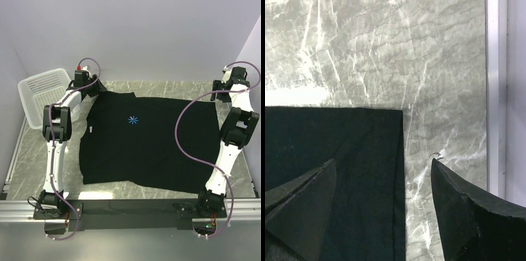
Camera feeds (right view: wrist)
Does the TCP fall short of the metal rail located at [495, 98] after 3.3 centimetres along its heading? yes
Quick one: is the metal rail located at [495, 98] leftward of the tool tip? no
